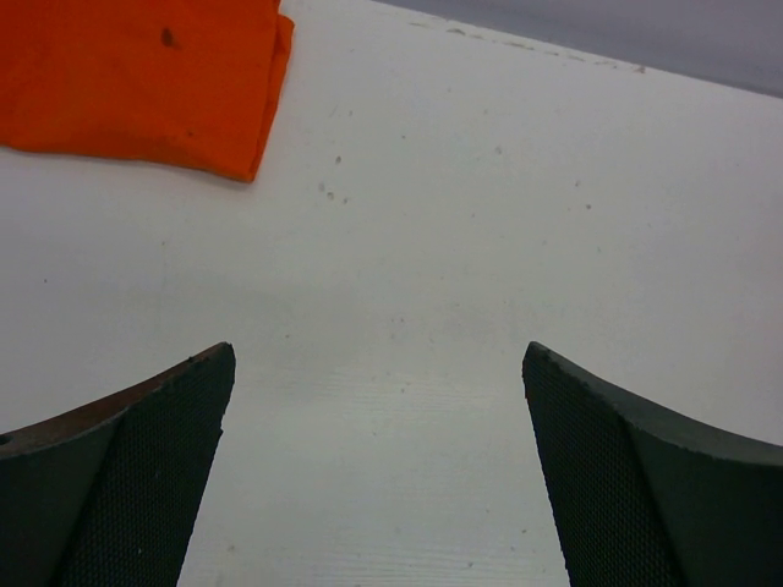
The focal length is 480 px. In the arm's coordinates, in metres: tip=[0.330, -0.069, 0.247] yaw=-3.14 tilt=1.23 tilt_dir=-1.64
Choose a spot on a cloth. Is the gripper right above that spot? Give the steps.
Cloth: pixel (173, 82)
Where the gripper would land: (320, 440)
Offset right in the image ~ -0.144 m
Offset up in the image ~ 0.280 m
Image right, in the arm's axes = (cos(yaw), sin(yaw)) = (cos(-3.14), sin(-3.14)) = (-1.000, -0.002)
Image up, in the arm's axes = (-sin(yaw), cos(yaw)) = (0.002, -1.000)
Move = offset right * image right + offset up * image up = -0.144 * (-1.000, -0.002) + 0.280 * (0.002, -1.000) = (0.145, -0.280) m
Goal = tip + move = (0.330, -0.069) + (0.145, -0.280) = (0.475, -0.349) m
Distance to move = sqrt(0.145**2 + (-0.280)**2) = 0.315 m
Lined up (within 0.02 m)? 0.315 >= 0.02, so no
